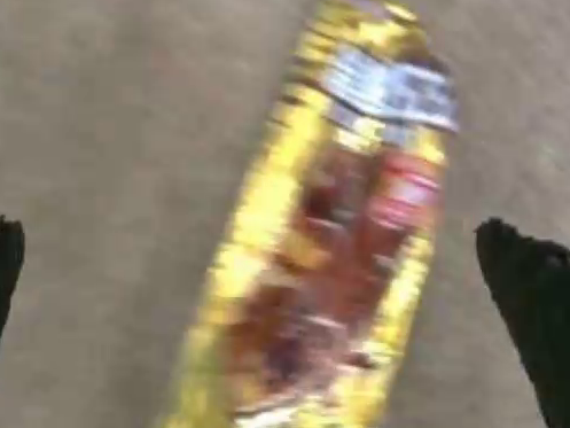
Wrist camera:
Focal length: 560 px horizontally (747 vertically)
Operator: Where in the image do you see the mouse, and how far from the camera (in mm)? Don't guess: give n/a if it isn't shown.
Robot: n/a
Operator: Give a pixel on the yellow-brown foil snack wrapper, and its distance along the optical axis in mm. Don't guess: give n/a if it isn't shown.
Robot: <298, 312>, 195 millimetres
